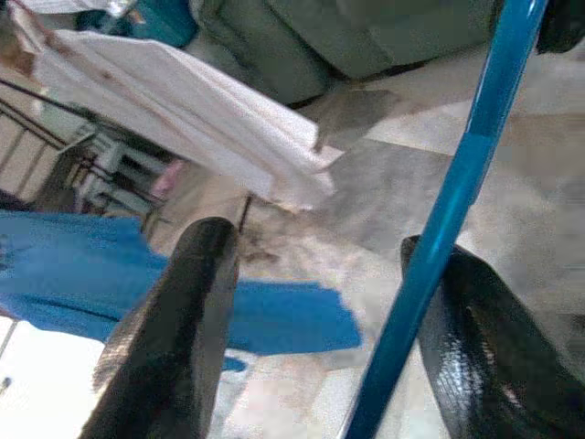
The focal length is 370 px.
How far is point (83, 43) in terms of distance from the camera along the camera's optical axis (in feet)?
1.888

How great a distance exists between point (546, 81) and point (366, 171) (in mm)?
471

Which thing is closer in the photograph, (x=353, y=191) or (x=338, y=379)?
(x=338, y=379)

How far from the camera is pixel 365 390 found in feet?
0.229

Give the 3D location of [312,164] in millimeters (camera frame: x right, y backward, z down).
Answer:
(31, -721, -109)

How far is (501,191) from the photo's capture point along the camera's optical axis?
83.0cm

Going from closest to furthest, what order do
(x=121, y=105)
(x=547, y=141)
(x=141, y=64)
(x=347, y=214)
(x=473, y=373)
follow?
(x=473, y=373) < (x=141, y=64) < (x=121, y=105) < (x=547, y=141) < (x=347, y=214)

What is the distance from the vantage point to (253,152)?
0.727 metres

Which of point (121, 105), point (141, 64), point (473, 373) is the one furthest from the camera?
point (121, 105)

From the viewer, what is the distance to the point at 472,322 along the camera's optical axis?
2.50 inches

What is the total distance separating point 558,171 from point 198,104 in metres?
0.763

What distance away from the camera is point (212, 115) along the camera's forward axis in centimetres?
65.7

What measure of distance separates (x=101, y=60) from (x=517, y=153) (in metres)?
0.870

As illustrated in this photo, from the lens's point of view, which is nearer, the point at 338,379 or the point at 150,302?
the point at 150,302

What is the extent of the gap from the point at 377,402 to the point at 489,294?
0.028 metres

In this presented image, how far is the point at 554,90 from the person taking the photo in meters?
0.854

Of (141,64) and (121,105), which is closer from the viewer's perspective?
(141,64)

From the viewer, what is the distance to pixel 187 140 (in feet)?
2.490

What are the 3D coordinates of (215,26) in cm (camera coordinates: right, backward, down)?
(-23.2, -105.0, -55.3)

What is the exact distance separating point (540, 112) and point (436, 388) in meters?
0.988

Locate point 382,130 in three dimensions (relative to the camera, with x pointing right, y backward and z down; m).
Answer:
(0.249, -1.064, -0.258)

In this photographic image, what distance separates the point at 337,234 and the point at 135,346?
3.155 ft

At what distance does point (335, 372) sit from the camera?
855 millimetres
